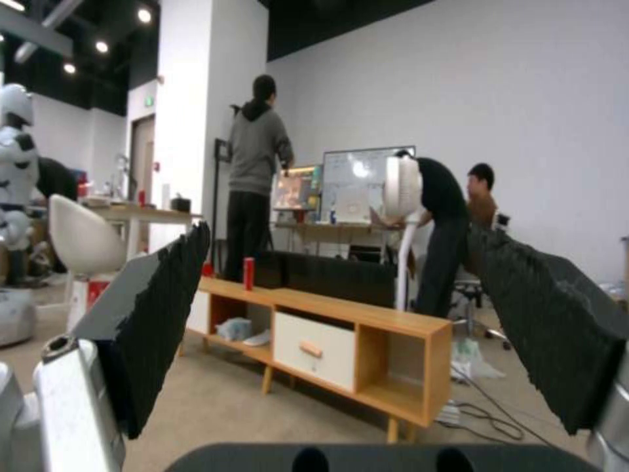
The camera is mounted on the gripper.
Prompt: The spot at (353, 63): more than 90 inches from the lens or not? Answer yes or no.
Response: yes

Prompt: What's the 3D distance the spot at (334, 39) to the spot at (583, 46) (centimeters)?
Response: approx. 320.6 centimeters

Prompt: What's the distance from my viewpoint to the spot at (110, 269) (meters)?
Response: approx. 2.400 meters

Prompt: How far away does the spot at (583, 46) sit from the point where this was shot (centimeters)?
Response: approx. 329.1 centimeters

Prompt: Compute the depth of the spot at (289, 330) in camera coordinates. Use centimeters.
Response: approx. 147.5 centimeters

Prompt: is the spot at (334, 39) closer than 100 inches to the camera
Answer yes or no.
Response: no

